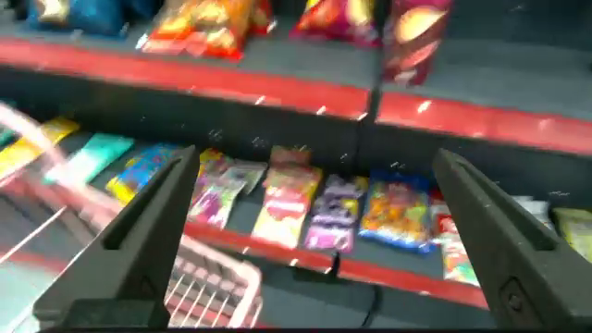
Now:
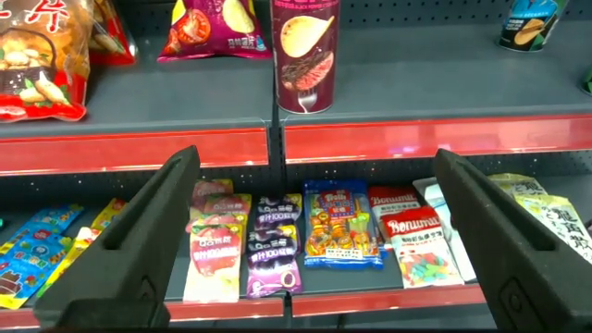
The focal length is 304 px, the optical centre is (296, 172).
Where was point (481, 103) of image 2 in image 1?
[555, 105]
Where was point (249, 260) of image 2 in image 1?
[311, 218]
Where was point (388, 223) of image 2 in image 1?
[442, 221]
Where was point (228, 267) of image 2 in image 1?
[294, 219]
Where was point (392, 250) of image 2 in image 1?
[440, 244]
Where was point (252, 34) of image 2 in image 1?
[366, 24]
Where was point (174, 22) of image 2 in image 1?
[308, 7]
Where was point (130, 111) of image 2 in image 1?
[272, 62]
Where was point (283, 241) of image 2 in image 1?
[343, 212]
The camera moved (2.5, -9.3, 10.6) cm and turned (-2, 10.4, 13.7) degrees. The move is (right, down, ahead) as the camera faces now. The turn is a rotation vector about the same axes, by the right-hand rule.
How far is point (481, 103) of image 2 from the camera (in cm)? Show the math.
Same point in image 1: (555, 105)
Lens distortion: small
With the camera's turn undone = (555, 105) rotated by (2, -10.4, -13.7) degrees = (453, 55)
Shift in y = 55 - 103 = -48 px
Pixels from centre = 55 - 172 = -117 px
Depth = (focal length * move down - pixels from centre * move ahead) / shift = (304 * (-9.3) - (-117) * 10.6) / (-48) = (-2827.2 - (-1240.2)) / (-48) = -1587 / (-48) = 33.1 cm
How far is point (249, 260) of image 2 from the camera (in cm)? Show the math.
Same point in image 1: (311, 218)
Lens distortion: small
With the camera's turn undone = (311, 218) rotated by (2, -10.4, -13.7) degrees = (265, 209)
Shift in y = 209 - 260 = -51 px
Pixels from centre = 209 - 172 = 37 px
Depth = (focal length * move down - pixels from centre * move ahead) / shift = (304 * (-9.3) - 37 * 10.6) / (-51) = (-2827.2 - 392.2) / (-51) = -3219.4 / (-51) = 63.1 cm
